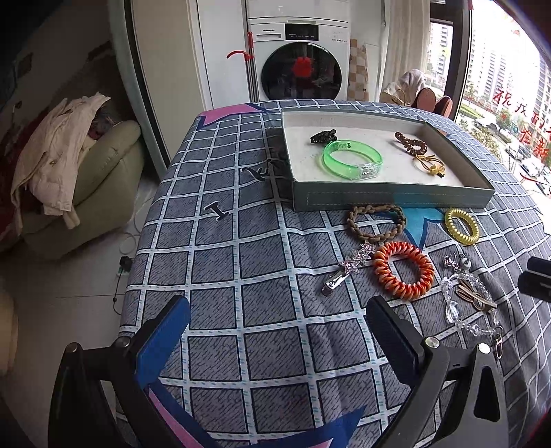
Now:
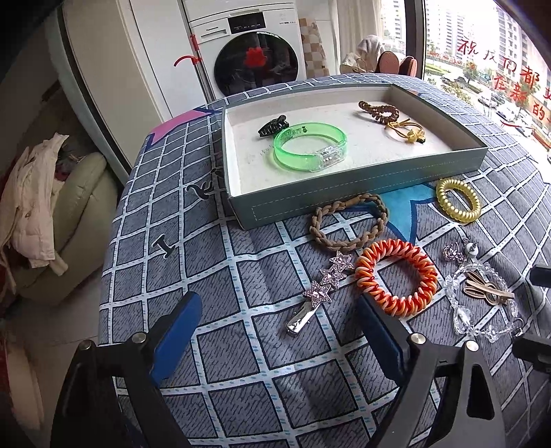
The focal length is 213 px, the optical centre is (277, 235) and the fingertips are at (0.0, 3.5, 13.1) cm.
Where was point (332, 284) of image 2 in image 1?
[360, 261]
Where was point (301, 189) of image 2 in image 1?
[347, 189]
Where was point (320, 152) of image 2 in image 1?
[361, 166]
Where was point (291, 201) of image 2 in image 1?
[337, 196]
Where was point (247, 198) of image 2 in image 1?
[306, 185]
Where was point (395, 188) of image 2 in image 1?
[413, 206]
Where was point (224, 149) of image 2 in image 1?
[286, 145]
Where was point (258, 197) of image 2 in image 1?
[314, 187]
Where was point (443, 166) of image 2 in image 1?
[454, 198]
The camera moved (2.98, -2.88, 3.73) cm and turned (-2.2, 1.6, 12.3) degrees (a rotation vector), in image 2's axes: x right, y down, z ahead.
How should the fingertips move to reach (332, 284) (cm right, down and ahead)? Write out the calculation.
Same point in image 1: (360, 261)
Lens distortion: small
Corrected for the turn = (360, 261) rotated by (2.2, -1.6, -12.3) degrees = (356, 235)
Shift in y = 235 − 284 = -49 px
Pixels from centre = 235 − 235 = 0 px
Depth = (focal length × move down − pixels from centre × move ahead) ÷ shift = (213 × (-2.88) − 0 × 3.73) ÷ (-49) = (-613.44 − 0) ÷ (-49) = -613.44 ÷ (-49) = 12.5 cm
Right of the camera = (x − centre x) × depth ÷ focal length = (332 − 277) × 12.5 ÷ 213 = 3.2 cm
Down from the camera = (y − centre y) × depth ÷ focal length = (284 − 235) × 12.5 ÷ 213 = 2.9 cm
Offset = (right, down, depth) − fingertips = (3.2, 2.9, 12.5) − (0.0, 3.5, 13.1) = (3.2, -0.6, -0.6) cm
Between the fingers? maybe
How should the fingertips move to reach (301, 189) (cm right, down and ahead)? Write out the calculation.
Same point in image 1: (347, 189)
Lens distortion: too large to triangulate
Estimated depth ≈ 13.9 cm
Right of the camera = (x − centre x) × depth ÷ focal length = (301 − 277) × 13.9 ÷ 213 = 1.6 cm
Down from the camera = (y − centre y) × depth ÷ focal length = (189 − 235) × 13.9 ÷ 213 = -3.0 cm
Offset = (right, down, depth) − fingertips = (1.6, -3.0, 13.9) − (0.0, 3.5, 13.1) = (1.6, -6.5, 0.8) cm
Between the fingers? no
